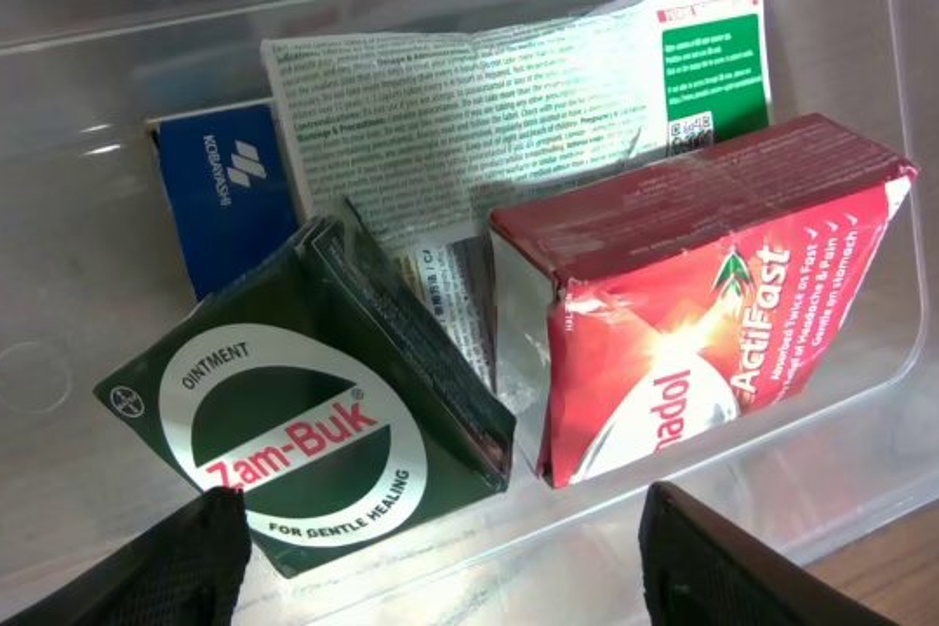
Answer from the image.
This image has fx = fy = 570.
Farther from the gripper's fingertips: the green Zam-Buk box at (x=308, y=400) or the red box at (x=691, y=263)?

The red box

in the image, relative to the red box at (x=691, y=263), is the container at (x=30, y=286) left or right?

Left

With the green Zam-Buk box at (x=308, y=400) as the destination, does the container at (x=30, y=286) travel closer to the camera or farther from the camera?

Closer

